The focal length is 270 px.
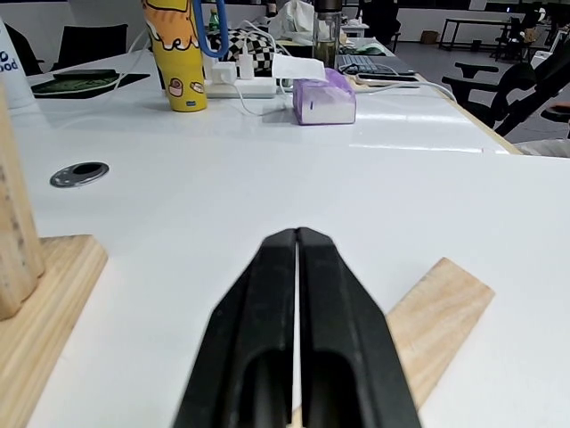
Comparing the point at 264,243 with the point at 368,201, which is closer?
the point at 264,243

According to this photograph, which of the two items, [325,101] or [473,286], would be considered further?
[325,101]

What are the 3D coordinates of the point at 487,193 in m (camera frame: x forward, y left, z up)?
(0.284, -0.206, 0.035)

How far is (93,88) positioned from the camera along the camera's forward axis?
0.66m

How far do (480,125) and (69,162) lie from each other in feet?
2.02

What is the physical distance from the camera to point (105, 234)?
0.23 m

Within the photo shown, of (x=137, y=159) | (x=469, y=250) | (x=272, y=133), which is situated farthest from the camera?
(x=272, y=133)

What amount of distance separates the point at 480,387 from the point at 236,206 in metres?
0.22

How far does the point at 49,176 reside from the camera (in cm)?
30.8

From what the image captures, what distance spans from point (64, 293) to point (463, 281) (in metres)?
0.24

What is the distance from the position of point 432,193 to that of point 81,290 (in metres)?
0.31

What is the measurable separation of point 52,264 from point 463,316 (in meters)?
0.25

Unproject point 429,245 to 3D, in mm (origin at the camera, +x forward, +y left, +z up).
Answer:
(220, -113, -15)

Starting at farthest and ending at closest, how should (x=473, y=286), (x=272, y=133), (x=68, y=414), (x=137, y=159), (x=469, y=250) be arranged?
(x=272, y=133), (x=137, y=159), (x=469, y=250), (x=473, y=286), (x=68, y=414)

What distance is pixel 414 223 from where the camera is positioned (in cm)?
24.4

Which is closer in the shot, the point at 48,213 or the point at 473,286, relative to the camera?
the point at 473,286

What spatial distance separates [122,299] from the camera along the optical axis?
0.575 feet

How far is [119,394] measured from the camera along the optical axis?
132 mm

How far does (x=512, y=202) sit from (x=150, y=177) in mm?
382

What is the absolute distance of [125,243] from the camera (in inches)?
8.52

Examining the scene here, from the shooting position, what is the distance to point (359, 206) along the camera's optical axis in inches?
10.44

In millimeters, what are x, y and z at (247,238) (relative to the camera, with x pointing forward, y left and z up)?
(225, 36, -10)

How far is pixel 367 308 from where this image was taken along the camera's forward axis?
2.58 inches
